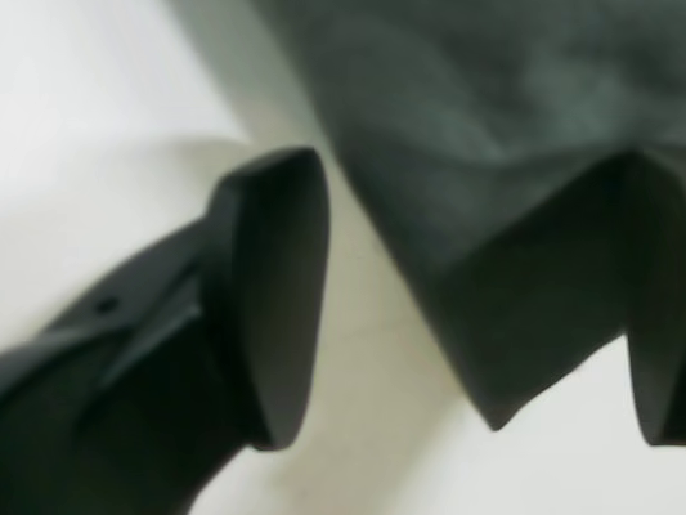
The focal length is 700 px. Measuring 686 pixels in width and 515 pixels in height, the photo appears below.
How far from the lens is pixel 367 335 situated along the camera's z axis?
148 millimetres

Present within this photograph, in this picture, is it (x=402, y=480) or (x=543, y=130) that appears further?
(x=402, y=480)

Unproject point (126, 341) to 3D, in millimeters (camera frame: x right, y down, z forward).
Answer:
(-22, 9, 80)

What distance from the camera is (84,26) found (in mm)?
136

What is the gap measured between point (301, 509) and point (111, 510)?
0.287 ft

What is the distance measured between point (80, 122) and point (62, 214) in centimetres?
1.8

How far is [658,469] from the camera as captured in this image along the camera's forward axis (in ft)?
0.490

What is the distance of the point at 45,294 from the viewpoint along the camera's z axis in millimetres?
152

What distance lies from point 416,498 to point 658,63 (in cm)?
10.5

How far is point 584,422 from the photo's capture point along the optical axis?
0.148 meters

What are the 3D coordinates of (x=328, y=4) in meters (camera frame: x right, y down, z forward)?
(-0.002, -0.039, 0.108)

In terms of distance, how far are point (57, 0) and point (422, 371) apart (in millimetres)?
98

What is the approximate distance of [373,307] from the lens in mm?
147

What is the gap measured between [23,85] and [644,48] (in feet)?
0.364

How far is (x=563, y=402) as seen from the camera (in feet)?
0.484

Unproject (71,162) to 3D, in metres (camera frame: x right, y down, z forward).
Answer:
(-0.049, -0.018, 0.144)

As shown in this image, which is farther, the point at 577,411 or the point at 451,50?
the point at 577,411

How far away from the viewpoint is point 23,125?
14.3 centimetres

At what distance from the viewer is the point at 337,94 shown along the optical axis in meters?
0.111
